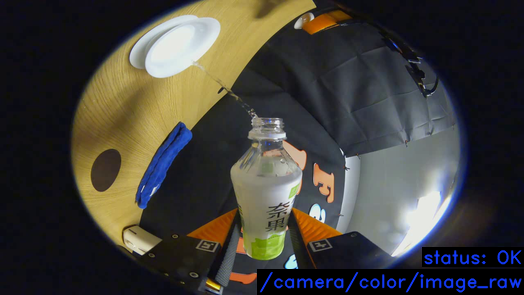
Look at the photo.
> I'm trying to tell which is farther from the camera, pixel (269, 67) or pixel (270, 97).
pixel (270, 97)
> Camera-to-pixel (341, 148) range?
About 47.5 inches.
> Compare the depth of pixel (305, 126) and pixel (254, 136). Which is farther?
Pixel (305, 126) sits farther back.
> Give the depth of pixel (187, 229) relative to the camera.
About 13.7 inches from the camera.
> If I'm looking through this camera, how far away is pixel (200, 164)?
The camera is 18.6 inches from pixel (200, 164).
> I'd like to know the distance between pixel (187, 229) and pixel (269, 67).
I'd say 39.3 inches.
